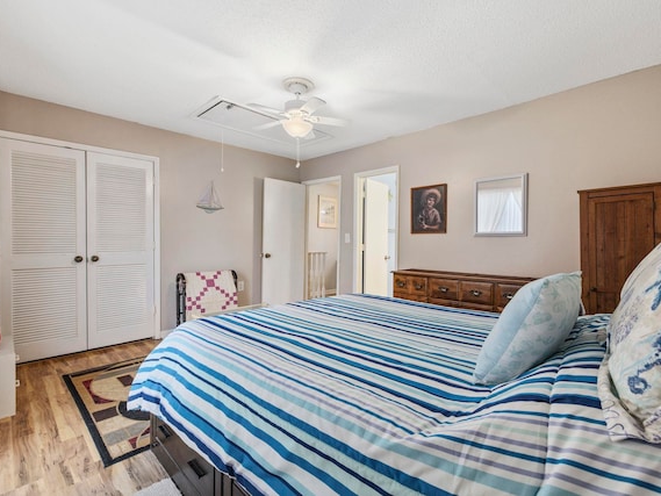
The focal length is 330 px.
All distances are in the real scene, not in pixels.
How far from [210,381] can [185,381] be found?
0.18m

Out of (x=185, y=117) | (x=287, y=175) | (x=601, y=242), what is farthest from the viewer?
(x=287, y=175)

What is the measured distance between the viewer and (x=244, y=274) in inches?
184

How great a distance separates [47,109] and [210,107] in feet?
5.03

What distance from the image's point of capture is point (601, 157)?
2525 mm

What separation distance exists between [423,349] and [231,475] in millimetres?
821

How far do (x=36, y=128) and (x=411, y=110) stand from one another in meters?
3.53

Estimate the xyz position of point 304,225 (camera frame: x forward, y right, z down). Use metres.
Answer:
(5.26, -0.39, -0.35)

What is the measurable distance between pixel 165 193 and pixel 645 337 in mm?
4263

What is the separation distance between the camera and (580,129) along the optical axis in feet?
8.60

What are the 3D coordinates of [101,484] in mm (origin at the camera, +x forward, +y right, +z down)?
(1655, -1103, 1148)

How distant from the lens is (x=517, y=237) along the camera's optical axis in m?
3.00

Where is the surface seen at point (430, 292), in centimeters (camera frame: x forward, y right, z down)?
(323, 100, 44)

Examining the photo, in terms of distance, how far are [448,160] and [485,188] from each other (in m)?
0.52

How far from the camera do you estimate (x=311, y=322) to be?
184 centimetres

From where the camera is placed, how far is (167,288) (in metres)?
4.02

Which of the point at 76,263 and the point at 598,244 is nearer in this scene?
the point at 598,244

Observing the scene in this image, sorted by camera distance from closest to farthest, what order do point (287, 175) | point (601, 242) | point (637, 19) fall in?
point (637, 19) < point (601, 242) < point (287, 175)

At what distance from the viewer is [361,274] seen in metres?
4.51

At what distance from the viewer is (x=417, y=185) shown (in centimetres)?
378

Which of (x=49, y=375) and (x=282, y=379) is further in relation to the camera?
(x=49, y=375)

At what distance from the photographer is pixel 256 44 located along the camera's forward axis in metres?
2.18

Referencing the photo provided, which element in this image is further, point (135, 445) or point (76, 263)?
point (76, 263)
